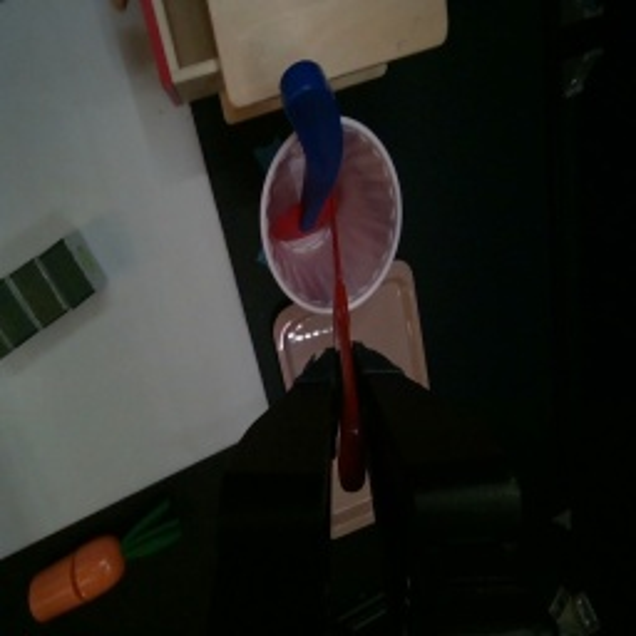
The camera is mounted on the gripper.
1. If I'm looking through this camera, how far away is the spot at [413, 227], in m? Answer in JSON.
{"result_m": 0.41}
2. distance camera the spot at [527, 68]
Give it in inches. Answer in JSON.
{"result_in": 16}
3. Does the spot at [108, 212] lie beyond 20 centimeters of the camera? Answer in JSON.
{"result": true}
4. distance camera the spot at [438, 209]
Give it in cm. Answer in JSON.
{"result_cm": 41}
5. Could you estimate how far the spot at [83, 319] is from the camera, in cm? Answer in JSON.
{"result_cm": 34}
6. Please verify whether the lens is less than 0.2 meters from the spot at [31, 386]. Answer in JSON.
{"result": false}
